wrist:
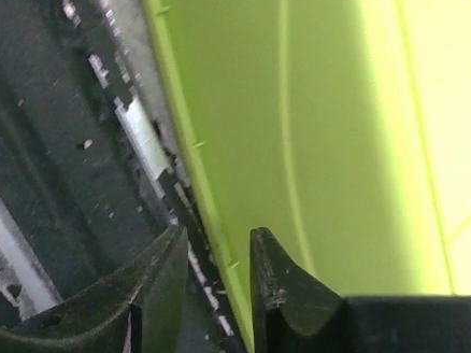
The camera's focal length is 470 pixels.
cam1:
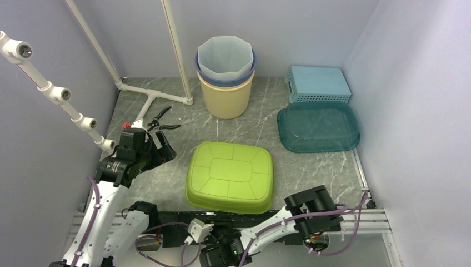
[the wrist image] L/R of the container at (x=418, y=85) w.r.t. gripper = right
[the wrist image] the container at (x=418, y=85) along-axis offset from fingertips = 0.034 m
